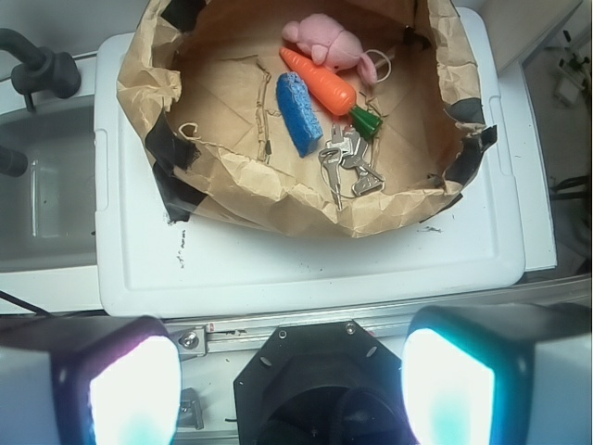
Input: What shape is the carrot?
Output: Long and tapered
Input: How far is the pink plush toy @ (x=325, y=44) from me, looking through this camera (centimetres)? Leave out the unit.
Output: 27.7
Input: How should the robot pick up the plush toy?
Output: Grip its soft body gently and lift it clear of the paper bag's sides.
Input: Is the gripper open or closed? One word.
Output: Open
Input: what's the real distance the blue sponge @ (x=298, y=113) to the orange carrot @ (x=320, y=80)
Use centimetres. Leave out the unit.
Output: 4.1
